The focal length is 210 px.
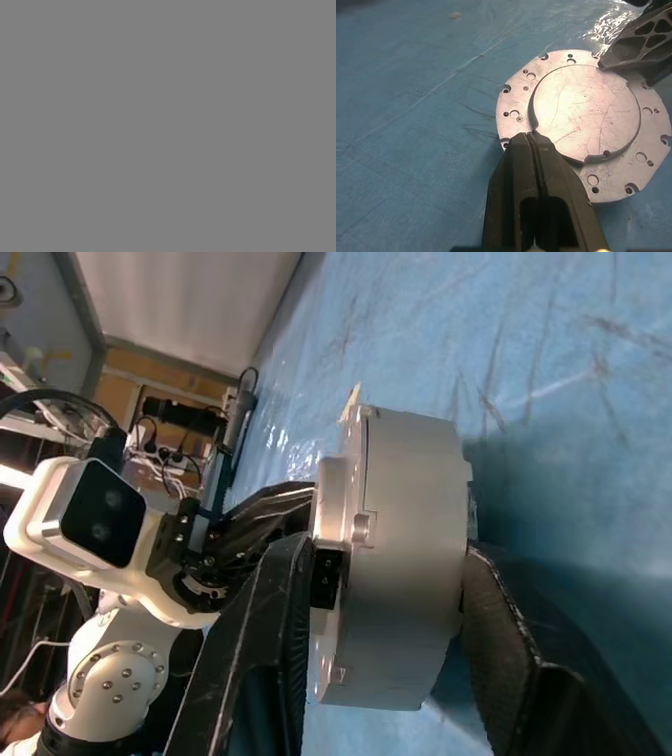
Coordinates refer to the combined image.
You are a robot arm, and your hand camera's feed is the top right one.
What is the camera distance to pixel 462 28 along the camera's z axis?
0.265m

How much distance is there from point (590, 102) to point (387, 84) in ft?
0.577

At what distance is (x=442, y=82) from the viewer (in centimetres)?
19.0

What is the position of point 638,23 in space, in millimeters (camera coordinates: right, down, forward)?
(82, -64, 127)

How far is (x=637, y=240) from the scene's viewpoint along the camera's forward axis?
0.102 m

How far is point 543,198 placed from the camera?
62 mm

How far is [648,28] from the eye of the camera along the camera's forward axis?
0.123 meters

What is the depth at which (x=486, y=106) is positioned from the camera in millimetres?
169

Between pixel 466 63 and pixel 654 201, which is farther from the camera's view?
pixel 466 63

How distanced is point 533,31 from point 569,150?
0.202 m

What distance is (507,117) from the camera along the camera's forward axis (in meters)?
0.114

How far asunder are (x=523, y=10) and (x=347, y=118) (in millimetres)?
261

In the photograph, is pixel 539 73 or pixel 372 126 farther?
pixel 372 126

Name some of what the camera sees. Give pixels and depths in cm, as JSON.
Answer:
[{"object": "lid", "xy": [587, 112], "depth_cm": 11.0}]

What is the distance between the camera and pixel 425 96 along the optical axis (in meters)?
0.178

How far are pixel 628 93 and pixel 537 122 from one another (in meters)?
0.055

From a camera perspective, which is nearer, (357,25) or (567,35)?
(567,35)

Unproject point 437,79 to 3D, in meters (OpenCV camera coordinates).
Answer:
(-0.064, -0.045, 0.194)
